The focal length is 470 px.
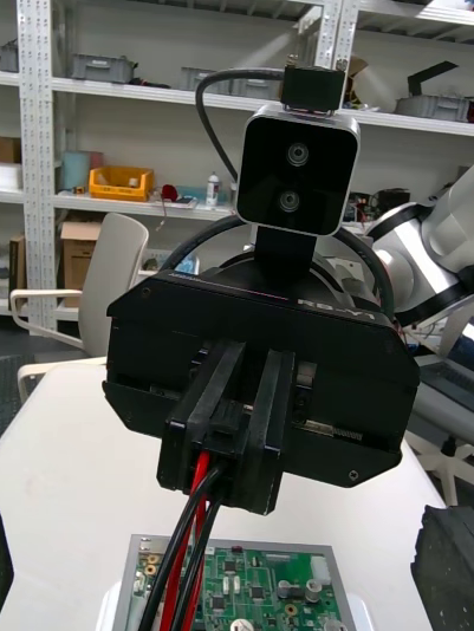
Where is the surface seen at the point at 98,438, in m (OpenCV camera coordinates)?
(-0.240, 0.214, 0.797)

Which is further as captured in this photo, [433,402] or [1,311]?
[1,311]

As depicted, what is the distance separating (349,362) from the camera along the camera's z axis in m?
0.169

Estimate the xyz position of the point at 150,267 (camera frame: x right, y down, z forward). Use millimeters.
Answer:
(-517, -288, 2770)

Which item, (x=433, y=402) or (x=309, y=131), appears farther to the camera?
(x=433, y=402)

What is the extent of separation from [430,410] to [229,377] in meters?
1.571

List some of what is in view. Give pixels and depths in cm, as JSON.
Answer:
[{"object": "board", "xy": [263, 611], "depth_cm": 38.3}]

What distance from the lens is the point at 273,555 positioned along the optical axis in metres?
0.435

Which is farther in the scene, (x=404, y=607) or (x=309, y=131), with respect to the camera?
(x=404, y=607)

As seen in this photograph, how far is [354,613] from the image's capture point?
42.9 cm

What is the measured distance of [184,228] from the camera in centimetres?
284.8

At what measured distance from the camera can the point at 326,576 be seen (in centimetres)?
41.3

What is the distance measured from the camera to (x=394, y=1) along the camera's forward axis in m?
2.281

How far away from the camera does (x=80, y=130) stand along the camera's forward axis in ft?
9.232

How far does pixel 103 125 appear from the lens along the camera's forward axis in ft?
9.218

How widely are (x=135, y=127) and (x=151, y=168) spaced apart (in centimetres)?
26.1

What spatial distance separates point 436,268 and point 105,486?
558 millimetres

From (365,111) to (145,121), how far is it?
1291 millimetres
